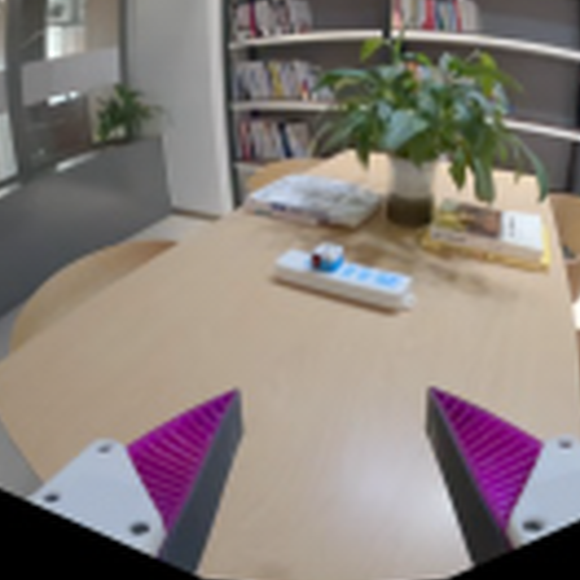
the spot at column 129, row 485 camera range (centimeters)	9
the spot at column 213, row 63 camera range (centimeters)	207
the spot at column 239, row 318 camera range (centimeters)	51
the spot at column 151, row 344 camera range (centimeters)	47
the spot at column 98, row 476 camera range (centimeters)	9
